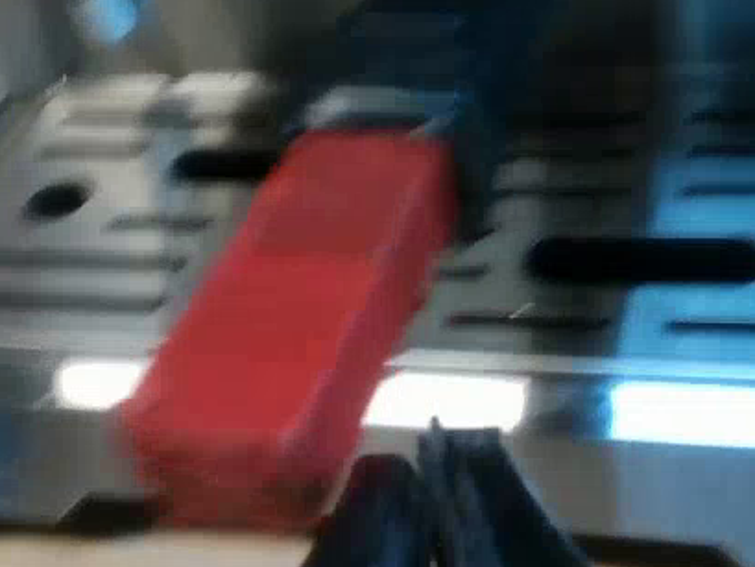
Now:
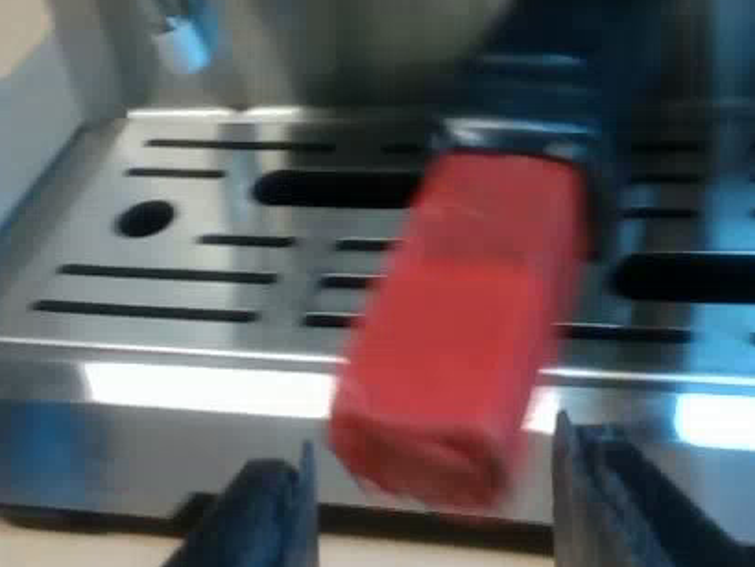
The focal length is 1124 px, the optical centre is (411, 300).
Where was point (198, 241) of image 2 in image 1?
[109, 225]
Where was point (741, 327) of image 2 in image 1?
[653, 314]
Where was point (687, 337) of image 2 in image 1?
[595, 324]
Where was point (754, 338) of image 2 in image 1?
[665, 326]
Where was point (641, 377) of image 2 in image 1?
[554, 365]
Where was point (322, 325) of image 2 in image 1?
hidden
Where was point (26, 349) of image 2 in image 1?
out of view
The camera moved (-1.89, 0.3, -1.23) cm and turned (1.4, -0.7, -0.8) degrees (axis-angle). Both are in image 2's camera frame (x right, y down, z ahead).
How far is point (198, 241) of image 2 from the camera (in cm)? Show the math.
In image 1: (109, 225)
Lens distortion: small
Corrected for the turn = (109, 225) rotated by (-1.4, 0.7, 0.8) degrees = (125, 249)
Disparity in x = 125 - 198 = -73 px
Pixels from centre = 125 - 411 = -286 px
Depth = (focal length · move right - pixels from centre · move ahead) / disparity = (1124 · (-1.89) - (-286) · (-1.23)) / (-73) = (-2124.36 - 351.78) / (-73) = -2476.14 / (-73) = 33.9 cm
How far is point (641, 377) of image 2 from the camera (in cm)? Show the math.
In image 1: (554, 365)
Lens distortion: small
Corrected for the turn = (554, 365) rotated by (-1.4, 0.7, 0.8) degrees = (567, 395)
Disparity in x = 567 - 641 = -74 px
Pixels from centre = 567 - 411 = 156 px
Depth = (focal length · move right - pixels from centre · move ahead) / disparity = (1124 · (-1.89) - 156 · (-1.23)) / (-74) = (-2124.36 - (-191.88)) / (-74) = -1932.48 / (-74) = 26.1 cm
